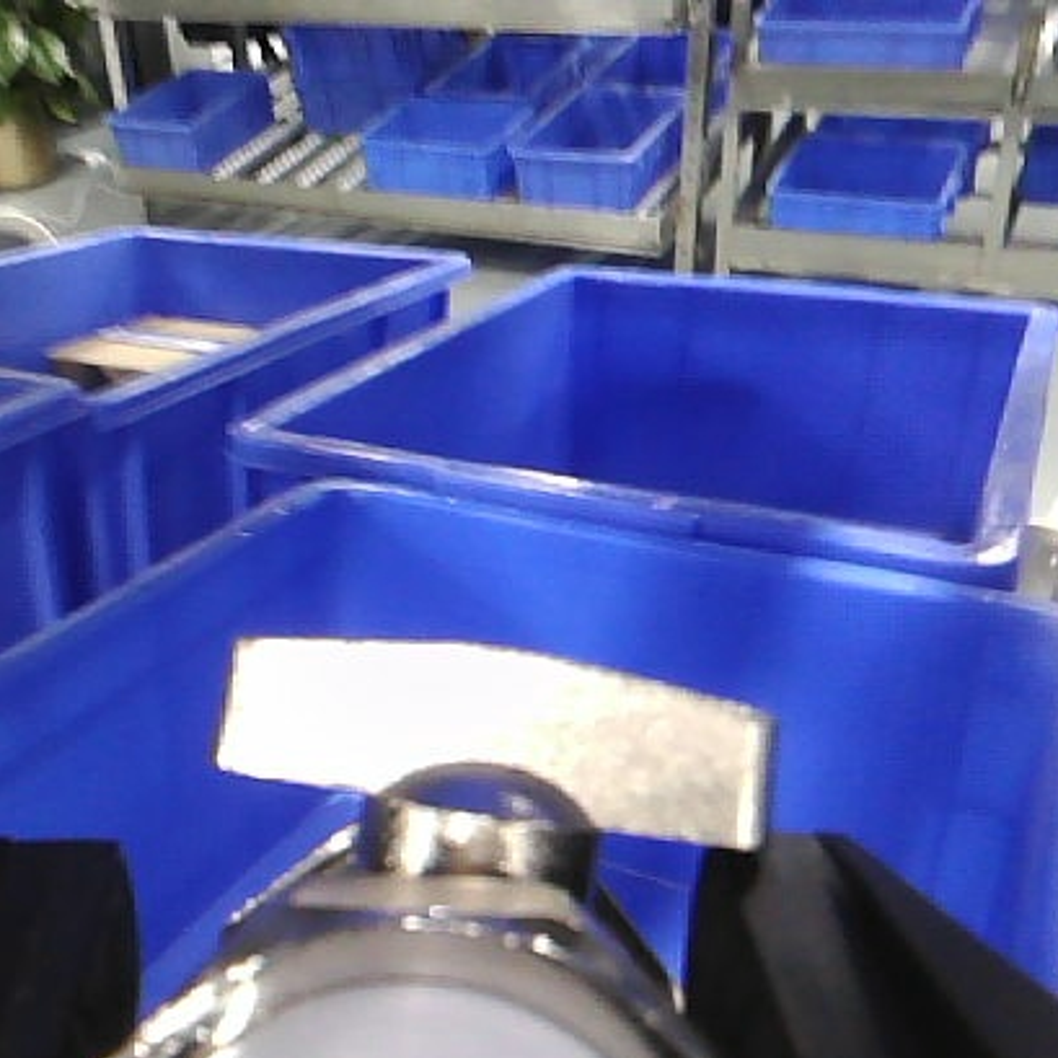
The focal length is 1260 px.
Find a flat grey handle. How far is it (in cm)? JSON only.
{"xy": [503, 738], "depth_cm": 10.2}
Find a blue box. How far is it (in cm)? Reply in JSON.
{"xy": [927, 777], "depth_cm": 49.1}
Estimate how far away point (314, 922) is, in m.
0.102
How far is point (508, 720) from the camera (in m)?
0.102
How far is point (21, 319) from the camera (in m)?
1.015
